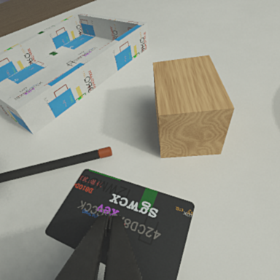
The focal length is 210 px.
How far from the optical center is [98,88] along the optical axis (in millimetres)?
239

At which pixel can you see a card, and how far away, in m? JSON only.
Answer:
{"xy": [140, 214], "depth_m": 0.137}

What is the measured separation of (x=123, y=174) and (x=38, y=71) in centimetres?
20.5

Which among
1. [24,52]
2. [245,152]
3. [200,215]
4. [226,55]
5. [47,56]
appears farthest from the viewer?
[47,56]

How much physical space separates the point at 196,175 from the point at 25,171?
0.428 ft

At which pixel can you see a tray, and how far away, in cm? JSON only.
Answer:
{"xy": [54, 60], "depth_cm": 29.2}

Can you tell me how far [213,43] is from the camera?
274mm

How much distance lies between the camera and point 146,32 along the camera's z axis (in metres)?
0.272

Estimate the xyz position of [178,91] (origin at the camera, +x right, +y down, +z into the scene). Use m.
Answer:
(0.026, -0.033, 0.146)

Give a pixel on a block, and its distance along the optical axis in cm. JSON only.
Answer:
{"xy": [190, 107], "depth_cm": 13.4}

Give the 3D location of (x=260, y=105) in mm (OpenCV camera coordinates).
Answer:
(104, -30, 193)

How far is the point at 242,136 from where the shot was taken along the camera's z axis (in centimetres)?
17.2

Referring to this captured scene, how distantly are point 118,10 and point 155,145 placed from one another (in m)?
0.341

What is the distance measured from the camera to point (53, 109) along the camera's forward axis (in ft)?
0.674

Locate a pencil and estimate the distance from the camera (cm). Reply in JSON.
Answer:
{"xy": [49, 165], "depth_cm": 16.3}

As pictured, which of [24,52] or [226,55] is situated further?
[24,52]

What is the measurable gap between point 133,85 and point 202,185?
135 mm

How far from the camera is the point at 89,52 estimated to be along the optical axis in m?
0.293

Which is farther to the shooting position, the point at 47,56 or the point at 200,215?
the point at 47,56

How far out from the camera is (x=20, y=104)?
18.0cm

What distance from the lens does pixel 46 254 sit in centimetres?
12.7
